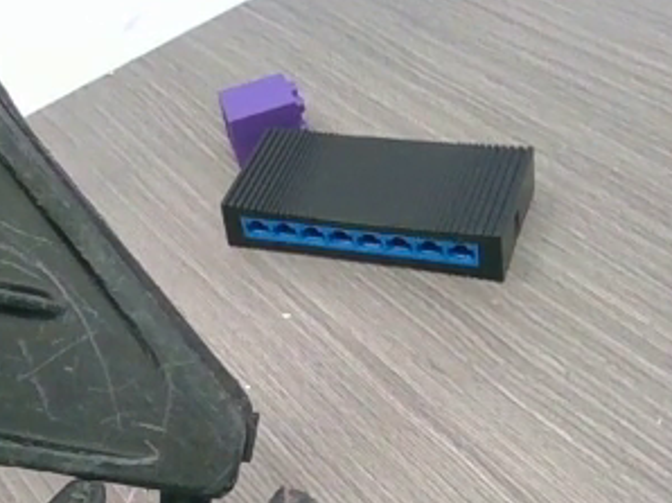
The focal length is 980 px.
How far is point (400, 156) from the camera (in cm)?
47.9
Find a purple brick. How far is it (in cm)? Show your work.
Pixel: (264, 104)
Edge pixels: (226, 129), (303, 104)
Size in pixels = √((303 - 226)² + (129 - 104)²) = 81 px
True size ≈ 4.3 cm
Distance = focal length · true size / size in pixels = 980 · 4.3 / 81 = 52.0 cm
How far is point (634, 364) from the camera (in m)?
0.401
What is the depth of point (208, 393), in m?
0.142
